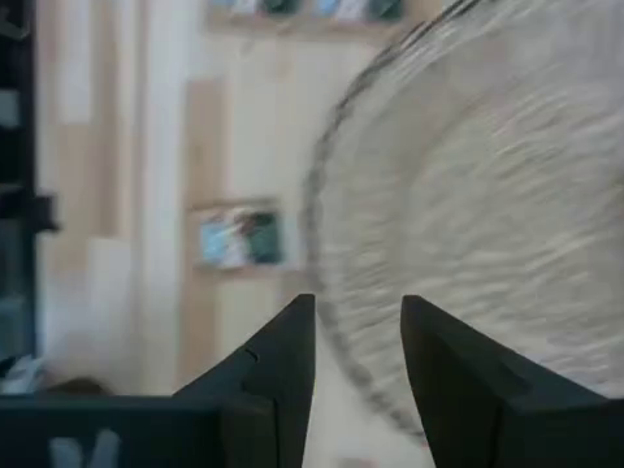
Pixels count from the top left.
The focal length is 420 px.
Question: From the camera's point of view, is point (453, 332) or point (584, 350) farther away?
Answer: point (584, 350)

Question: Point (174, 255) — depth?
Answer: 36.3 cm

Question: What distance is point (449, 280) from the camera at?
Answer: 31.5 cm

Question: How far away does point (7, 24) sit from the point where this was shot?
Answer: 34.4 cm

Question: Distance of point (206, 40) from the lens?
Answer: 34.2 cm

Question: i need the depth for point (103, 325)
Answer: 38.2 cm

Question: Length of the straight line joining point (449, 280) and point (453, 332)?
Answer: 24.5 cm

